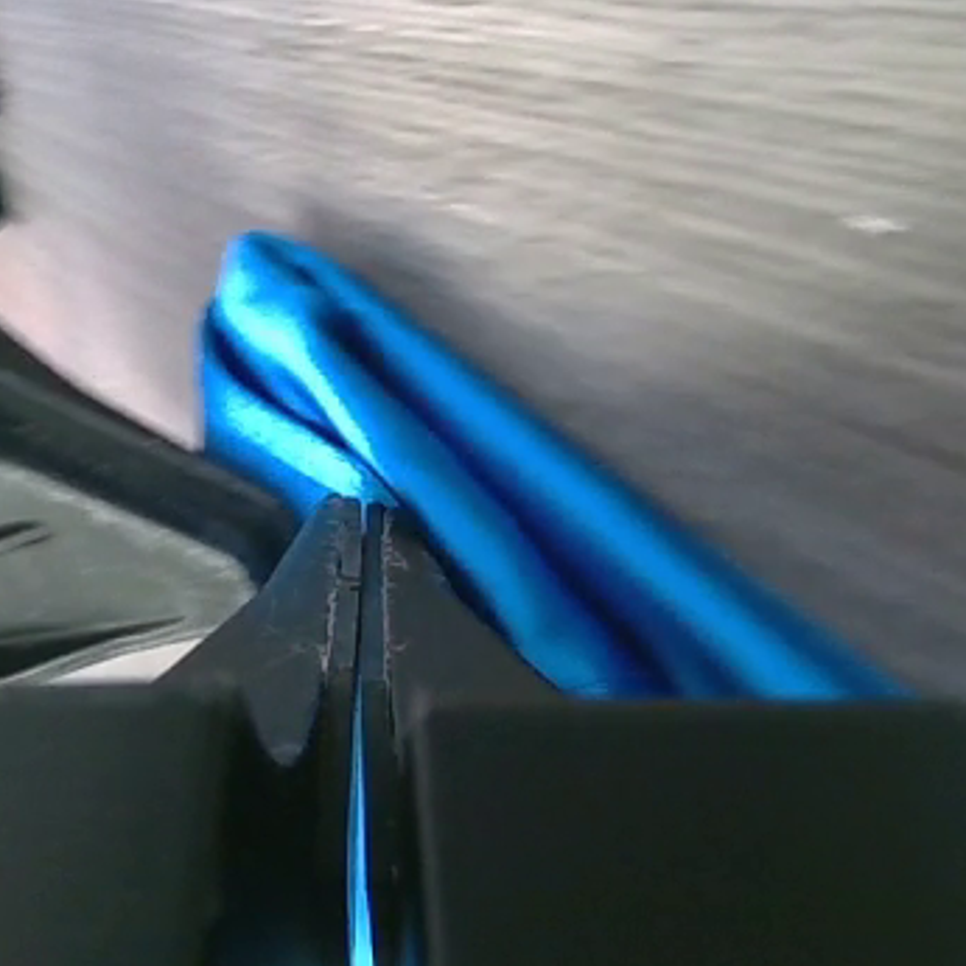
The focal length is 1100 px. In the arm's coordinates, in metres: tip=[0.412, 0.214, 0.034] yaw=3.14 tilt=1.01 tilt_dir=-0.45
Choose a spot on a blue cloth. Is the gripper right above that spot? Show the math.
Blue cloth: at (331, 396)
Going straight down, the gripper lands at: (470, 488)
Error right in the picture: about -0.009 m
Error up in the picture: about 0.016 m
Picture right, in the arm's axes = (cos(yaw), sin(yaw)) = (cos(3.14), sin(3.14)) = (-1.000, 0.002)
Picture up, in the arm's axes = (-sin(yaw), cos(yaw)) = (-0.002, -1.000)
Move = error right * picture right + error up * picture up = -0.009 * (-1.000, 0.002) + 0.016 * (-0.002, -1.000) = (0.009, -0.016) m
New position = tip + move = (0.412, 0.214) + (0.009, -0.016) = (0.421, 0.198) m
Distance to move = sqrt(0.009^2 + (-0.016)^2) = 0.018 m
Lined up (within 0.02 m)? 0.018 < 0.02, so yes
